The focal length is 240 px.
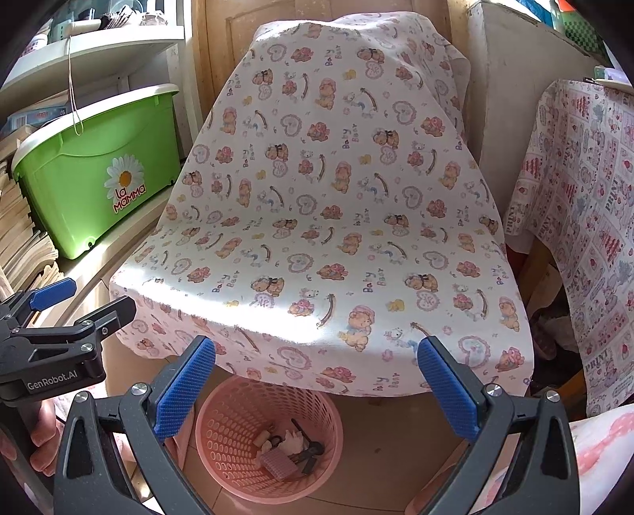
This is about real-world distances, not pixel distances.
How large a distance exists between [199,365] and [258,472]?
491 mm

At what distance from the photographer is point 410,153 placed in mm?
310

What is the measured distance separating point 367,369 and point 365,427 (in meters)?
0.405

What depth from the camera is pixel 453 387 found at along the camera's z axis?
0.070m

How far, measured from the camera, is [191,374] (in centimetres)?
8.3

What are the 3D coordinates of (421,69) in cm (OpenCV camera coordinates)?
(16.5, -31.3, 26.3)

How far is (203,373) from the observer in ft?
0.306

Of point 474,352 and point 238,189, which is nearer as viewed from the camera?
point 474,352

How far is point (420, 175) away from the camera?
32.6cm

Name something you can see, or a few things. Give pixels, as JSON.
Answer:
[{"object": "pink printed cloth", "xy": [587, 222]}]

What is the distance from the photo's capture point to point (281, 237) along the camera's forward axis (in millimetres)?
334

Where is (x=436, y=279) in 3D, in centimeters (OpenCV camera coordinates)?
(13.4, 1.3, 24.9)

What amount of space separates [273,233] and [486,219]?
34.3 cm

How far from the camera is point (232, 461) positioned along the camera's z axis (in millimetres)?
330

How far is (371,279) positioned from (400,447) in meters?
0.457

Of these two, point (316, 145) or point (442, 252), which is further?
point (316, 145)

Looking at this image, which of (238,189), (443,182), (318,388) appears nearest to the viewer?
(318,388)

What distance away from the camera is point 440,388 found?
3.14 inches
